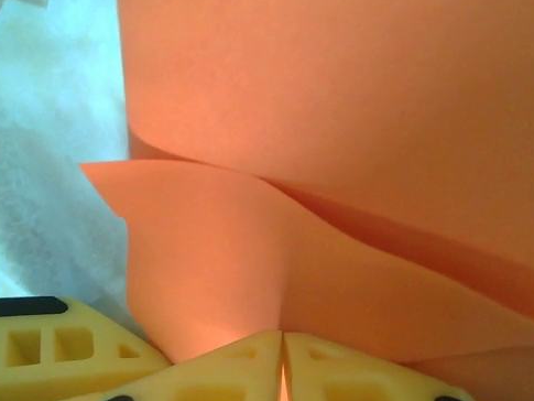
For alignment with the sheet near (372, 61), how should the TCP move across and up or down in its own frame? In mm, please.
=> Lining up the fingers on the sheet near (372, 61) means moving them 11 mm to the right and 62 mm up.
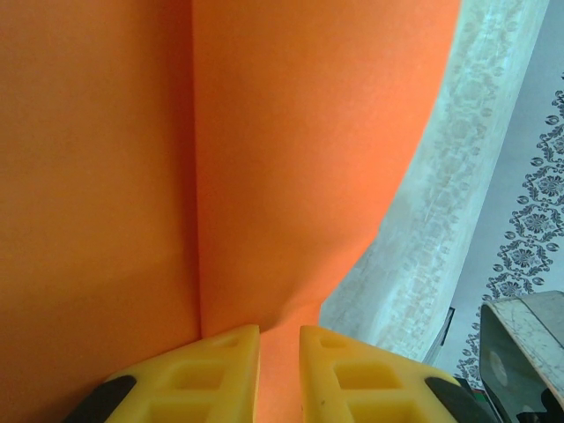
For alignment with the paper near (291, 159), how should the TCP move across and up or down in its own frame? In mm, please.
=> Lining up the fingers on the paper near (291, 159) means moving them 3 mm to the right and 47 mm up.
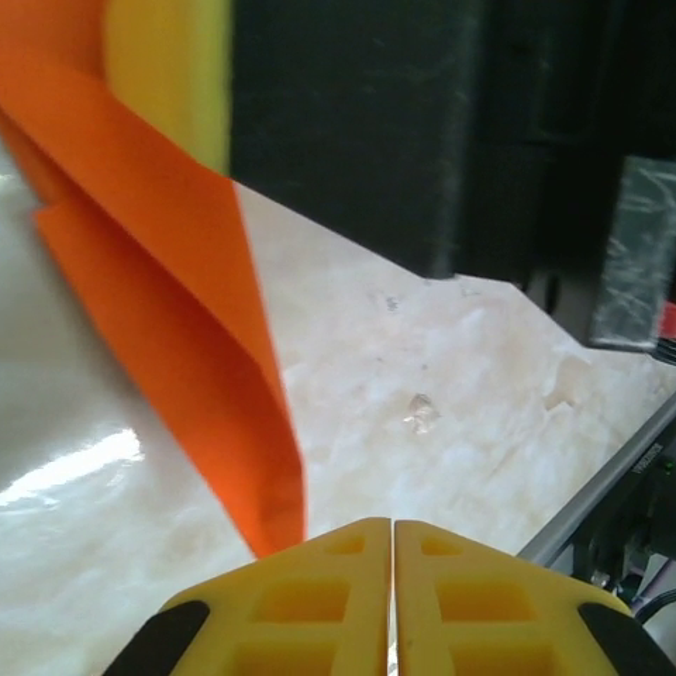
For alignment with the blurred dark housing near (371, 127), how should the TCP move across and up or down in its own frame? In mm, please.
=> Lining up the fingers on the blurred dark housing near (371, 127) means moving them 3 mm to the left and 66 mm up.
